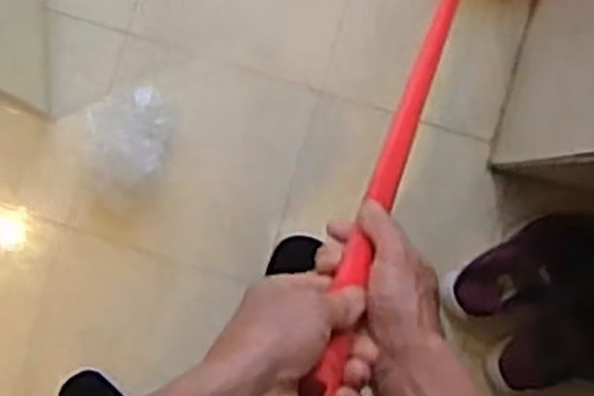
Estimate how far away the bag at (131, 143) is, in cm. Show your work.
Edge pixels: (134, 88), (134, 189)
Actual size: about 14.9 cm
Apparent size = 189 - 88 = 101 px
Focal length: about 880 px
Depth = focal length * actual size / apparent size = 880 * 14.9 / 101 = 129.8 cm
